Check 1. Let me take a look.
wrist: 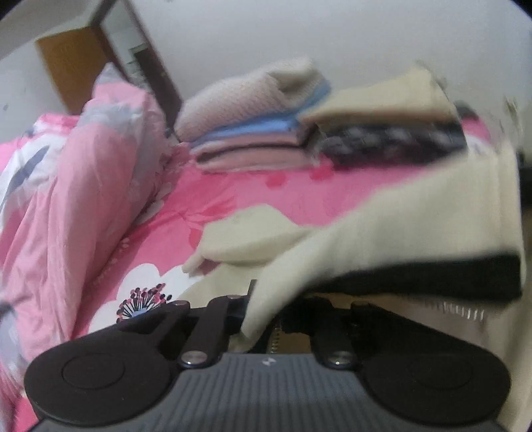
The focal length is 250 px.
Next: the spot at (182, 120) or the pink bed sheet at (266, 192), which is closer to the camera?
pink bed sheet at (266, 192)
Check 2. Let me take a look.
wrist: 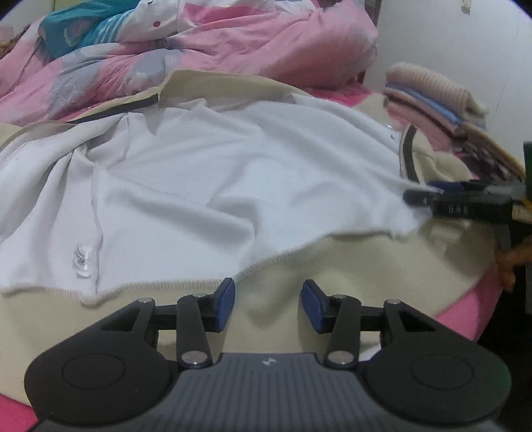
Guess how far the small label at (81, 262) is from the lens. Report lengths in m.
0.155
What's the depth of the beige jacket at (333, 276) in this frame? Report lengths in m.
0.170
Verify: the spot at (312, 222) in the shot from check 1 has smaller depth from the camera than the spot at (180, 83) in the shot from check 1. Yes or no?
Yes
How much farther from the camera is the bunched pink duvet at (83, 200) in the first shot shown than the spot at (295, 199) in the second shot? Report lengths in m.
0.105
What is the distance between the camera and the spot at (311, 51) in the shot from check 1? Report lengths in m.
1.051
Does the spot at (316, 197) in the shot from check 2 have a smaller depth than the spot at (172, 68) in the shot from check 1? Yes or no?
Yes
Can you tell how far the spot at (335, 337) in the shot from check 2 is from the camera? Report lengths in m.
0.071
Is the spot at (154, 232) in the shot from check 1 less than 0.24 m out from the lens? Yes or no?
No
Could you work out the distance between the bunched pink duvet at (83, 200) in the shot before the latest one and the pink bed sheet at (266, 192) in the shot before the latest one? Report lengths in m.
0.331
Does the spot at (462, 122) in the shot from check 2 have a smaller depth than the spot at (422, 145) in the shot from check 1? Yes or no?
No
